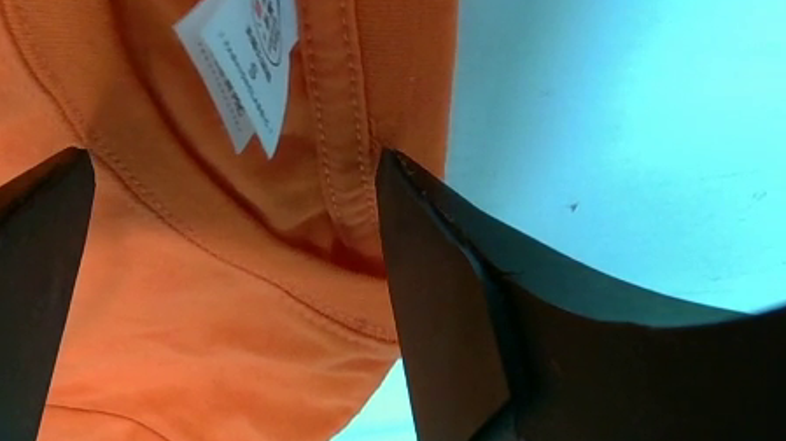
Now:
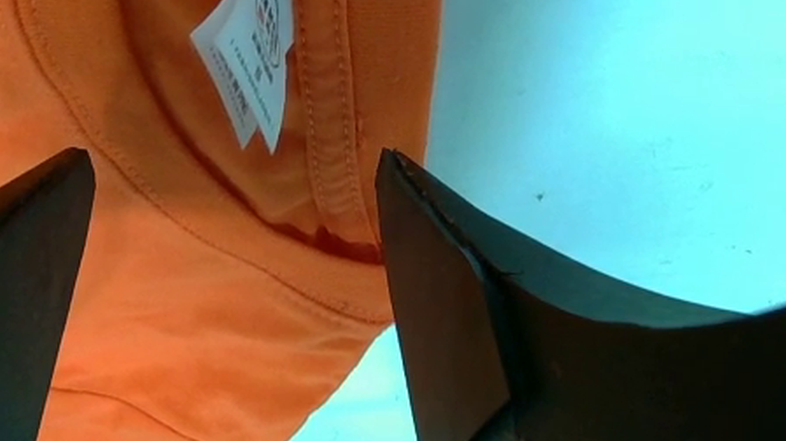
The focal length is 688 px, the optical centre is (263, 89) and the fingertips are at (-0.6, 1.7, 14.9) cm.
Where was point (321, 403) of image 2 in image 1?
[342, 426]
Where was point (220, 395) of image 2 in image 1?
[236, 417]
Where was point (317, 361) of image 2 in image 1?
[336, 382]
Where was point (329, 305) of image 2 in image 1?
[347, 323]
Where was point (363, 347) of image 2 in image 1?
[384, 368]
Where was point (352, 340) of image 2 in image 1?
[372, 361]
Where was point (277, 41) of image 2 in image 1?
[278, 37]
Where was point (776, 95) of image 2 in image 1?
out of view
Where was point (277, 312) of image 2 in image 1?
[292, 330]
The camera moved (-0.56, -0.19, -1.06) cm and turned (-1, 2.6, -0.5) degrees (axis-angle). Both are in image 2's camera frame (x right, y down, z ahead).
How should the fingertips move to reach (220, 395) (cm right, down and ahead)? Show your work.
Same point in image 1: (236, 417)
Lens distortion: small
With the camera's turn undone = (236, 417) rotated by (1, -2.6, 0.5) degrees = (202, 403)
Disparity in x = 202 - 220 = -18 px
Pixels from centre = 202 - 263 = -61 px
Depth = (focal length * move right - pixels from centre * move ahead) / disparity = (688 * (-0.56) - (-61) * (-1.06)) / (-18) = (-385.28 - 64.66) / (-18) = -449.94 / (-18) = 25.0 cm
Right of the camera = (x - centre x) * depth / focal length = (220 - 263) * 25.0 / 688 = -1.6 cm
Down from the camera = (y - centre y) * depth / focal length = (395 - 89) * 25.0 / 688 = 11.1 cm
From the fingertips = (right, down, depth) - fingertips = (-1.6, 11.1, 25.0) - (-0.6, 1.7, 14.9) = (-1.0, 9.4, 10.1) cm
Between the fingers? no
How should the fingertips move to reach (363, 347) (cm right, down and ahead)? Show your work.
Same point in image 1: (384, 368)
Lens distortion: small
With the camera's turn undone = (384, 368) rotated by (1, -2.6, 0.5) degrees = (349, 353)
Disparity in x = 349 - 363 = -14 px
Pixels from centre = 349 - 263 = 86 px
Depth = (focal length * move right - pixels from centre * move ahead) / disparity = (688 * (-0.56) - 86 * (-1.06)) / (-14) = (-385.28 - (-91.16)) / (-14) = -294.12 / (-14) = 21.0 cm
Right of the camera = (x - centre x) * depth / focal length = (363 - 263) * 21.0 / 688 = 3.1 cm
Down from the camera = (y - centre y) * depth / focal length = (347 - 89) * 21.0 / 688 = 7.9 cm
From the fingertips = (right, down, depth) - fingertips = (3.1, 7.9, 21.0) - (-0.6, 1.7, 14.9) = (3.7, 6.2, 6.1) cm
Between the fingers? no
